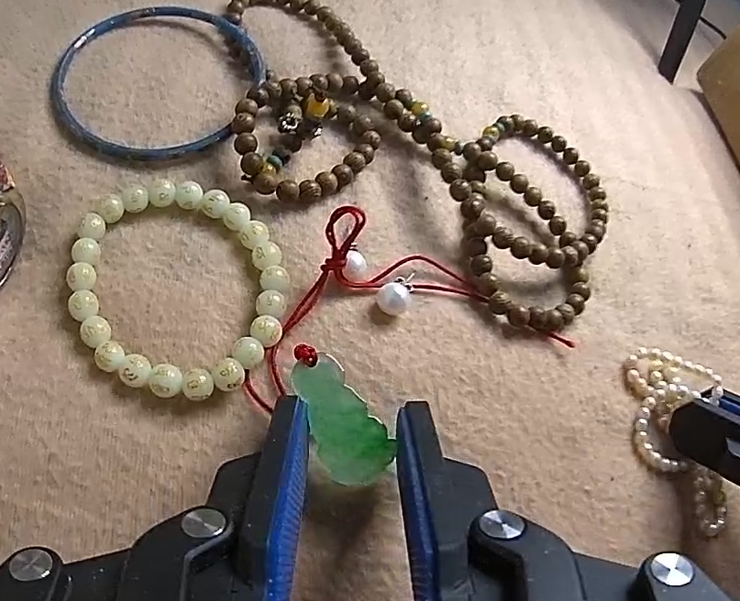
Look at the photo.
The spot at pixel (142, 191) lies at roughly 14.2 centimetres from the camera.
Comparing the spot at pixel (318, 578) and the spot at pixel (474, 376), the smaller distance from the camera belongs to the spot at pixel (318, 578).
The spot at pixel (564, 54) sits 25.0 centimetres from the camera.
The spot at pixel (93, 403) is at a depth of 11.8 centimetres.
